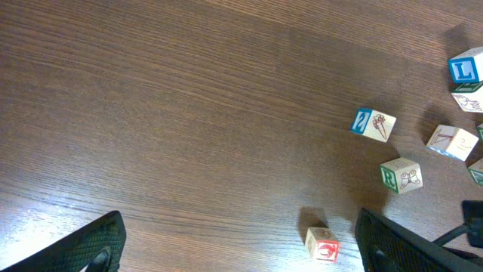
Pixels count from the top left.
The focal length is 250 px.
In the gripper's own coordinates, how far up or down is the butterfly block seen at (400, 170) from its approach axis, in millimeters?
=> The TCP, moving up or down in the gripper's frame to center on the butterfly block seen at (400, 170), needs to go 87 mm down.
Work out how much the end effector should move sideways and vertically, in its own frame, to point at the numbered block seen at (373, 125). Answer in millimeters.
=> To line the gripper up with the numbered block seen at (373, 125) in its own frame, it should move 146 mm right and 35 mm down.
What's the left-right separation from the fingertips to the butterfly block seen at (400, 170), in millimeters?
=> Taken left-right from the claw, the butterfly block seen at (400, 170) is located 185 mm right.
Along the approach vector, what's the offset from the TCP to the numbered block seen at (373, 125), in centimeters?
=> The numbered block seen at (373, 125) lies ahead of the gripper tips, along the gripper axis, by 17.9 cm.
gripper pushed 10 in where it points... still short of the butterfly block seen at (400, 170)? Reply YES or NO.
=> NO
